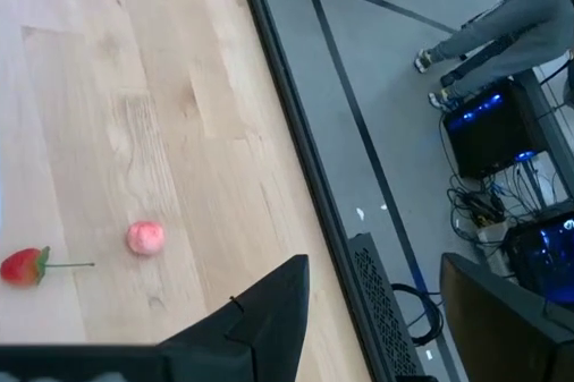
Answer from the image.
After the gripper moves 30 cm in its pointing direction, are the fingertips beyond the point level with the tiny strawberry at <23, 266>?
Answer:
yep
Must the small pink ball go left or right to be in the horizontal centre of the picture?
Answer:
right
Along the camera's axes, how far is it from the small pink ball at <146, 234> to the tiny strawberry at <23, 266> in each of left/right, up/down and forward/back? I need it in centimetres. Round it.
Answer:
6 to the left, 2 down and 5 back
